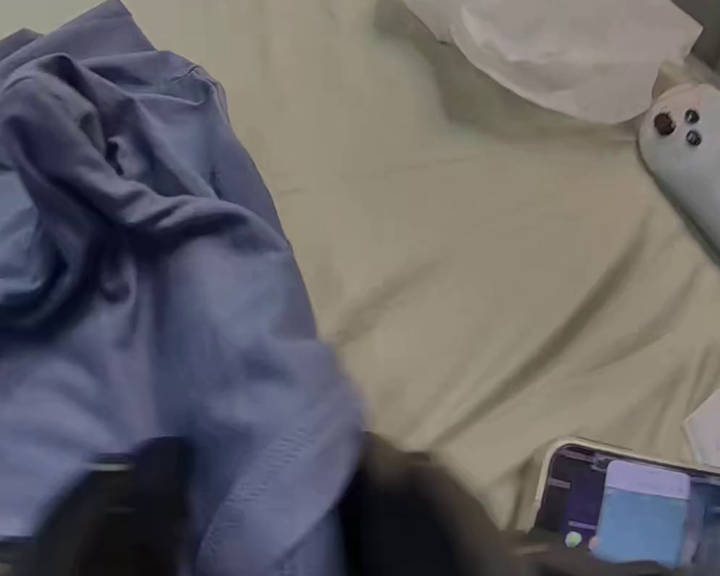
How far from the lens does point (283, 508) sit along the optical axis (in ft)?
0.274

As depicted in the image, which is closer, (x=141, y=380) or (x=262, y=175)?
(x=141, y=380)

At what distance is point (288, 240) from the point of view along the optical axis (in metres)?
0.142

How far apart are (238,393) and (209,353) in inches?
0.55

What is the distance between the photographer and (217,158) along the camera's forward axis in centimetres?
15.3

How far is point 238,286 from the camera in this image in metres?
0.114

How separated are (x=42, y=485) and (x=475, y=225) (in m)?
0.171

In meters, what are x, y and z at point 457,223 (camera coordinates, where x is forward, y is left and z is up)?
(0.155, -0.038, 0.024)

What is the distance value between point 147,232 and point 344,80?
143 mm

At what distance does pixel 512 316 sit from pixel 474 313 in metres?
0.014

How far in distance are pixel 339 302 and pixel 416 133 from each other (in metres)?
0.098

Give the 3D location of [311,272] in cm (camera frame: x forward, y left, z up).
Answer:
(13.6, 1.6, 0.5)

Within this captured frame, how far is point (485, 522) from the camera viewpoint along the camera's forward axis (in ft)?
0.238

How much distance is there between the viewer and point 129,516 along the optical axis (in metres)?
0.066

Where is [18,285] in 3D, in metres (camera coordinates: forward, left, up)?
(0.103, 0.110, -0.001)

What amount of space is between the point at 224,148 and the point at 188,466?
0.122 metres

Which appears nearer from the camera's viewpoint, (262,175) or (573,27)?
(262,175)

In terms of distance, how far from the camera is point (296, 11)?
260 mm

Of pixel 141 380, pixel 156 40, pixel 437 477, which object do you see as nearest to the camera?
pixel 437 477

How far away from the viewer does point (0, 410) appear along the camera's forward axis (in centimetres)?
9.2

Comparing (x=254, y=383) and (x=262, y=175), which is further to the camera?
(x=262, y=175)

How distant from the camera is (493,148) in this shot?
0.183 m

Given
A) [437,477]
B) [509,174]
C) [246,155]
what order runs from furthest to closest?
[509,174]
[246,155]
[437,477]
